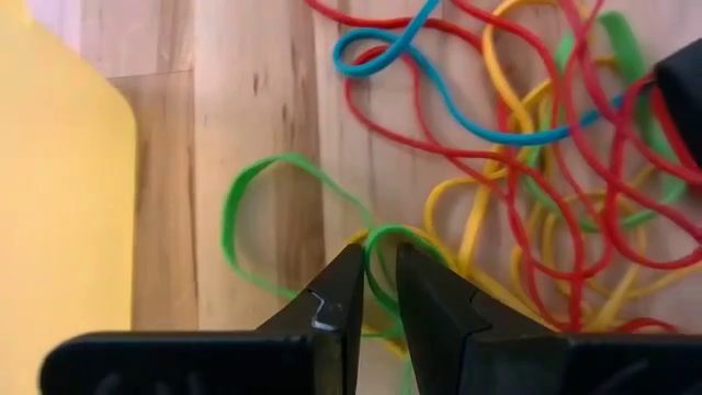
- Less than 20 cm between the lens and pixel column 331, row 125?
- yes
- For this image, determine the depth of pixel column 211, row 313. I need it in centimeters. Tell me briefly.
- The range from the camera to pixel column 211, row 313 is 11.7 cm.
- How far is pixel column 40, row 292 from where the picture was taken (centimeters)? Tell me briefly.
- The camera sees pixel column 40, row 292 at a depth of 8.3 cm.
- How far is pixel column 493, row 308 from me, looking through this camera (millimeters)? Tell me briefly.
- The depth of pixel column 493, row 308 is 66 mm.
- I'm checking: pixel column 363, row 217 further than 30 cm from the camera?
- no
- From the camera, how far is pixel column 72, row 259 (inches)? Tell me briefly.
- Pixel column 72, row 259 appears at a camera distance of 3.7 in.
